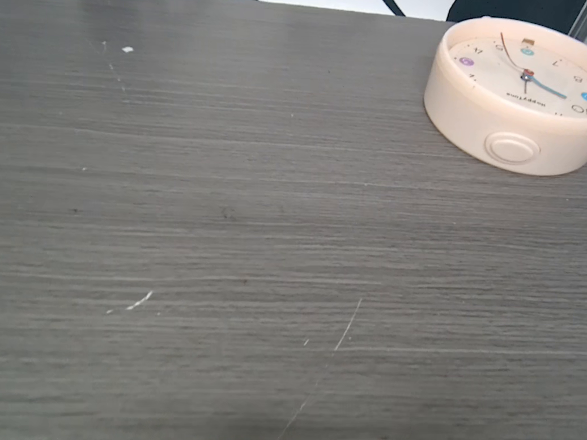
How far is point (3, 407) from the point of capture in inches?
5.55

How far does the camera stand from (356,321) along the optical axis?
16.6cm

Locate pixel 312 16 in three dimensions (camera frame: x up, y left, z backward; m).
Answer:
(0.181, -0.020, -0.380)

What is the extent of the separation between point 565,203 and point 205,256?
8.58 inches

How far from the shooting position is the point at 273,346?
0.157 meters

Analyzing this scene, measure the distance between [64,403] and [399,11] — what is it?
16.32 inches

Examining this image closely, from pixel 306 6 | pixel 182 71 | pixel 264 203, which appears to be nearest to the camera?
pixel 264 203

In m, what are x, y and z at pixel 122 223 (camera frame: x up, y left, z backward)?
(-0.002, 0.084, -0.197)

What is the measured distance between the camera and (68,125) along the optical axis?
246 mm

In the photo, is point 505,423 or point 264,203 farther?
point 264,203

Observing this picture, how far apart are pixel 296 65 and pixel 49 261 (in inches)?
8.66

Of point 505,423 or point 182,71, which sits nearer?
point 505,423

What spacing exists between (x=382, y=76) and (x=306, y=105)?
7.9 centimetres

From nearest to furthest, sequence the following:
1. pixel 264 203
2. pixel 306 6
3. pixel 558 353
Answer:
1. pixel 558 353
2. pixel 264 203
3. pixel 306 6

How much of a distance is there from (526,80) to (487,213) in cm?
9.4

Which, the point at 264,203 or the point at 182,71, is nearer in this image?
the point at 264,203

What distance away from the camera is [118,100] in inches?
10.52

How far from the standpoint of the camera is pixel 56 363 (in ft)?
0.496

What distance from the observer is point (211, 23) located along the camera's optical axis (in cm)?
35.7

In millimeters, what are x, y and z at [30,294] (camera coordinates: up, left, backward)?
(-30, 111, -170)

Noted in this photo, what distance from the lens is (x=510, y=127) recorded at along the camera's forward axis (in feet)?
0.727

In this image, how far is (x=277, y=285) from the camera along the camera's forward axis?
176 mm

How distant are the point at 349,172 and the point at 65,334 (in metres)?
0.161
